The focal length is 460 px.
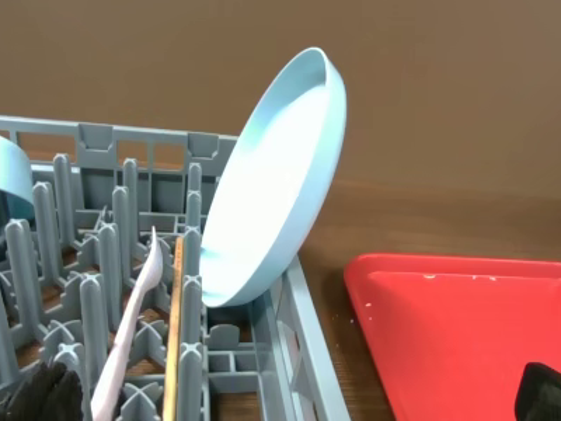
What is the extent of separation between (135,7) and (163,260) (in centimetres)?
33.1

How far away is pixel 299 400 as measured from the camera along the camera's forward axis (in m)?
0.215

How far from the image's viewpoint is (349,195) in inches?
23.41

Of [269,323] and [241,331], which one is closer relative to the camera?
[269,323]

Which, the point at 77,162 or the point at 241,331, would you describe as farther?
the point at 77,162

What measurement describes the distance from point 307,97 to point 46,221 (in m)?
0.207

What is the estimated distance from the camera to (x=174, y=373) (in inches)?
10.89

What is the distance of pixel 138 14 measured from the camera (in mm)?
535

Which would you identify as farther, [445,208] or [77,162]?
[445,208]

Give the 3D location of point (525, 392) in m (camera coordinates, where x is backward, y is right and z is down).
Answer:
(-0.089, 0.050, 0.037)

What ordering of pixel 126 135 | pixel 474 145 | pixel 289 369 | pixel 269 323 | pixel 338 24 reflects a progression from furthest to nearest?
pixel 474 145 > pixel 338 24 > pixel 126 135 > pixel 269 323 > pixel 289 369

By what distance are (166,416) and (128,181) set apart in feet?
0.654

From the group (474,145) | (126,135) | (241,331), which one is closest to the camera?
(241,331)

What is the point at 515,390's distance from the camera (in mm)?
328

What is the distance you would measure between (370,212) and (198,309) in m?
0.349

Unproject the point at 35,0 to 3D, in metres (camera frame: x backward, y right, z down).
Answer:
(-0.523, -0.273, -0.234)

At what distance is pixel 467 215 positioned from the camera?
593mm

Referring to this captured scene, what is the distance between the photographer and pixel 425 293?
423mm

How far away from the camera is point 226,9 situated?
53.7cm

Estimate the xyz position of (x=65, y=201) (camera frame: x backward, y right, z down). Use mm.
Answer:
(-378, -175, -7)

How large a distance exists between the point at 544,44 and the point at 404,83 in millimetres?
187

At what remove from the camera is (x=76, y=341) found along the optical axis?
0.946ft

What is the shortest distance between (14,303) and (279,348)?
0.196m
